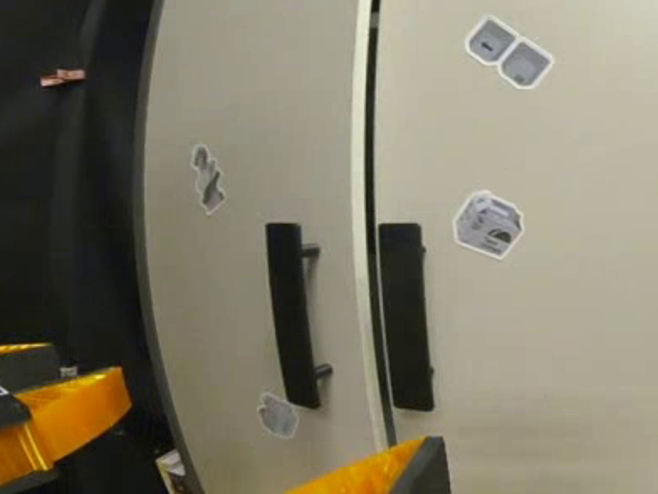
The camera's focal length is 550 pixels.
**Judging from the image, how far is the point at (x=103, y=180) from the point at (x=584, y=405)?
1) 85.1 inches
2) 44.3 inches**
2

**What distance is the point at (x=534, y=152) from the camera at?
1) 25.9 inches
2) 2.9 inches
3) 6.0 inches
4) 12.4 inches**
4

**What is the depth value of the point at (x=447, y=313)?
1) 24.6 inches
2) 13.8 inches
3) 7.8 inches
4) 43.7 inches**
2

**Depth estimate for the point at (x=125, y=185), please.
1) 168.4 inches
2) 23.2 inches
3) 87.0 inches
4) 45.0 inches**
4

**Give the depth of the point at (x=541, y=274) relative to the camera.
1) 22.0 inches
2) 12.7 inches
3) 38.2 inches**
2

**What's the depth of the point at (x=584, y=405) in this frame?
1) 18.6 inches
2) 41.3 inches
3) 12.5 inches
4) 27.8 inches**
3

